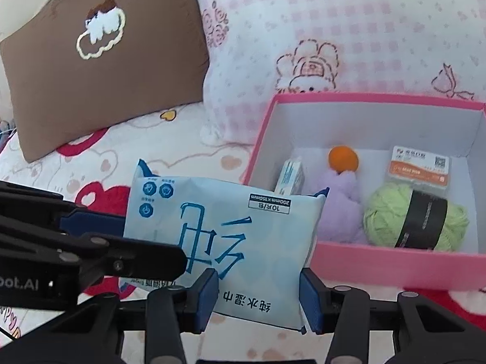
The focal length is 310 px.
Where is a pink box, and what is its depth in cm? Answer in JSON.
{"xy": [414, 267], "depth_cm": 25.6}
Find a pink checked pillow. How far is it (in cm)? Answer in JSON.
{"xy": [361, 13], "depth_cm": 34.4}
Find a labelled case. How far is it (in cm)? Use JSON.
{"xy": [420, 167], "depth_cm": 34.3}
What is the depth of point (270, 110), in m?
0.37
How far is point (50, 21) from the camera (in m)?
0.48
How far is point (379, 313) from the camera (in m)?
0.09
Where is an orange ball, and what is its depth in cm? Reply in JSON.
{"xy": [343, 158], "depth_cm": 38.5}
